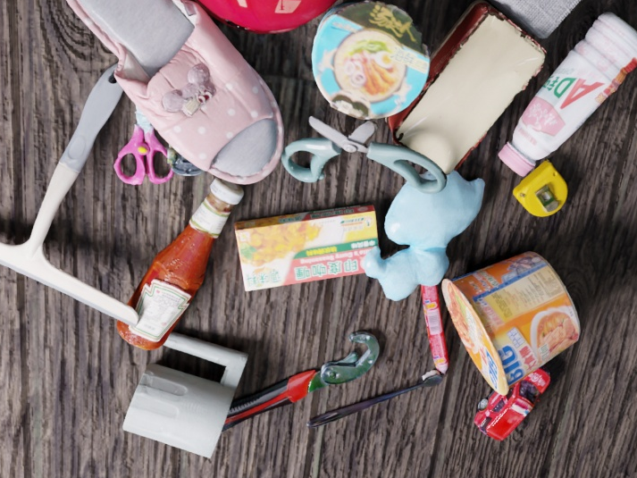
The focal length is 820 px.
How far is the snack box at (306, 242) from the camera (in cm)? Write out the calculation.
Edges: (239, 257), (378, 237)
Real span across the view: about 15.9 cm
Span in the image = sqrt((378 - 239)^2 + (257 - 237)^2) = 140 px
Depth = focal length * real span / span in the image = 820 * 15.9 / 140 = 93.1 cm
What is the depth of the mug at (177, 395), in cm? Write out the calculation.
Edges: (202, 340), (166, 444)
Real span across the view: about 12.5 cm
Span in the image = sqrt((202 - 166)^2 + (444 - 340)^2) = 110 px
Depth = focal length * real span / span in the image = 820 * 12.5 / 110 = 93.2 cm
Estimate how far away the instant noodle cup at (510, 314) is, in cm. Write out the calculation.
Edges: (445, 278), (503, 394)
Real span across the view: about 15.2 cm
Span in the image = sqrt((503 - 445)^2 + (394 - 278)^2) = 130 px
Depth = focal length * real span / span in the image = 820 * 15.2 / 130 = 95.9 cm
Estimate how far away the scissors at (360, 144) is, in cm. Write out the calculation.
Edges: (281, 160), (446, 174)
Real span across the view: about 17.2 cm
Span in the image = sqrt((446 - 281)^2 + (174 - 160)^2) = 166 px
Depth = focal length * real span / span in the image = 820 * 17.2 / 166 = 85.0 cm
